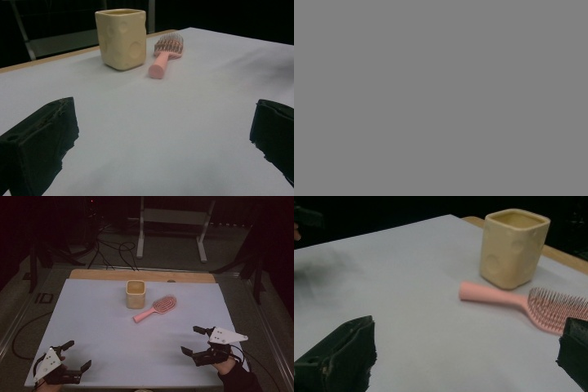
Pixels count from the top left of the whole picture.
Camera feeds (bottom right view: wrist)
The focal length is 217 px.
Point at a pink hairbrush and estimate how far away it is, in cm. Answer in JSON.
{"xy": [541, 301], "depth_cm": 31.3}
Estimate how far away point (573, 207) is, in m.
1.603
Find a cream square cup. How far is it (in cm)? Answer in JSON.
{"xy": [513, 247], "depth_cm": 31.9}
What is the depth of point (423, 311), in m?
0.338
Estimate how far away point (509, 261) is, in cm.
33.5
